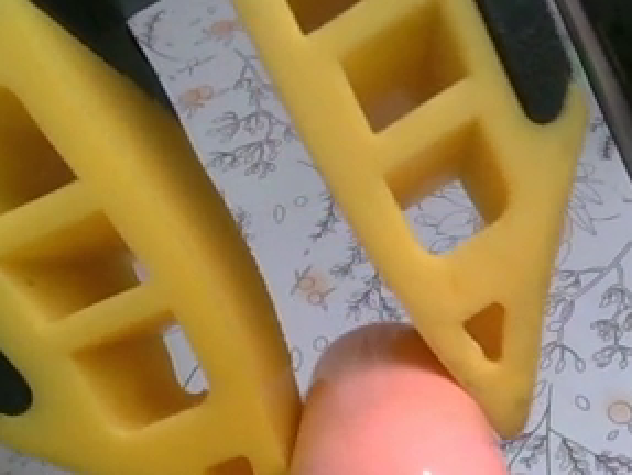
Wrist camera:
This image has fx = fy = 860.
What's the range from the camera to the surface at [542, 396], in centimeters?
approximately 30.3 centimetres
What distance is the surface at [507, 339] from the camera at, in centimeters?
approximately 8.6 centimetres
Estimate the distance from the camera to the surface at [346, 104]. (Unit: centimeters)
approximately 7.9 centimetres
How far is the surface at [346, 104] located from the surface at [573, 135], in centimeters?
approximately 2.2 centimetres
What's the z-distance of the surface at [16, 242] from the camera, in centimeters?
approximately 7.9 centimetres
What's the 3D distance the surface at [16, 242] to the surface at [542, 396], in centimeters?
approximately 25.5 centimetres
